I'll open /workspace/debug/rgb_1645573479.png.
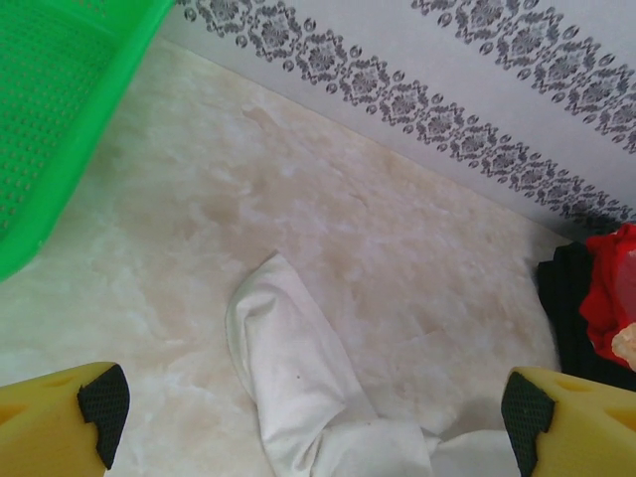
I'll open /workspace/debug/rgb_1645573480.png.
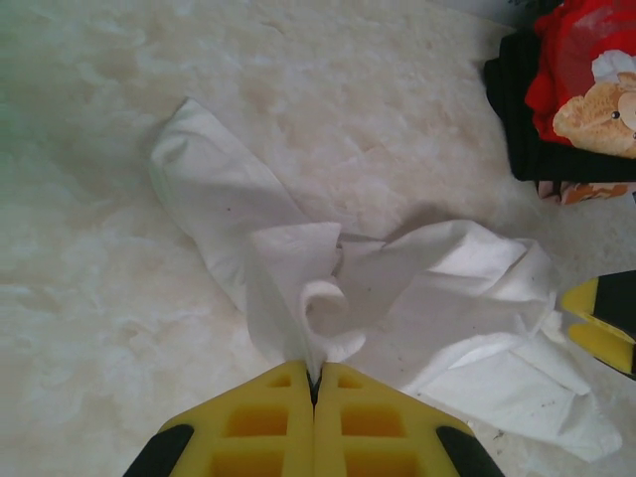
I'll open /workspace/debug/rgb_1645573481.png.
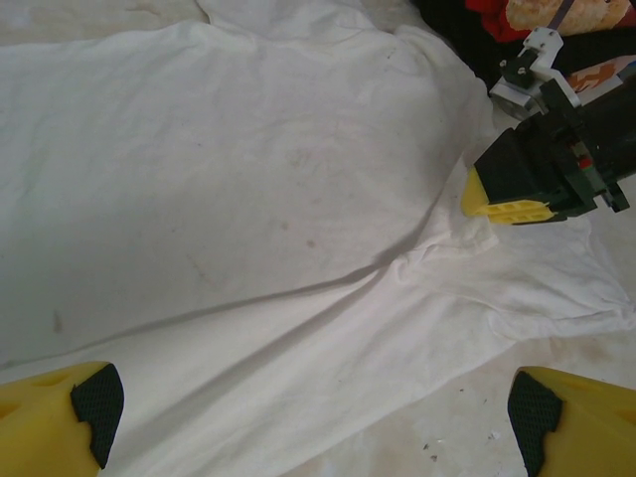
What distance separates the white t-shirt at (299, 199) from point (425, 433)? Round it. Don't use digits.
twenty centimetres
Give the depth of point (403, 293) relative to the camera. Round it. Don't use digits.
thirty-one centimetres
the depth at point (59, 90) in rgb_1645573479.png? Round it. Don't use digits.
thirty-five centimetres
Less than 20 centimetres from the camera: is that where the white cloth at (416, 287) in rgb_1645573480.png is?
no
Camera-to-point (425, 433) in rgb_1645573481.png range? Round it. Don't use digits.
twenty-seven centimetres
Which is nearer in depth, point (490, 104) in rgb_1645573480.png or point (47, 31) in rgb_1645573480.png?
point (47, 31) in rgb_1645573480.png
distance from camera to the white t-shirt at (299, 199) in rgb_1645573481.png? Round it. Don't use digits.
thirty-two centimetres
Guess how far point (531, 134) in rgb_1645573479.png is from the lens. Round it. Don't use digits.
fifty-one centimetres
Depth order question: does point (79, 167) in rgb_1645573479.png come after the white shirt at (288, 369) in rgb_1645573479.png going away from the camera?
no
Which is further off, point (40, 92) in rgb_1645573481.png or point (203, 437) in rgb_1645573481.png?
point (40, 92) in rgb_1645573481.png
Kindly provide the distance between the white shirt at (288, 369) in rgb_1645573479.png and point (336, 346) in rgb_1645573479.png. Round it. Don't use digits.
six centimetres
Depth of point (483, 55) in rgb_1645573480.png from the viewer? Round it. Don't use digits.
fifty-seven centimetres
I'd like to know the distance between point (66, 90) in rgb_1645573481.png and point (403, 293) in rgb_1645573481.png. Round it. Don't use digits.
thirty-one centimetres
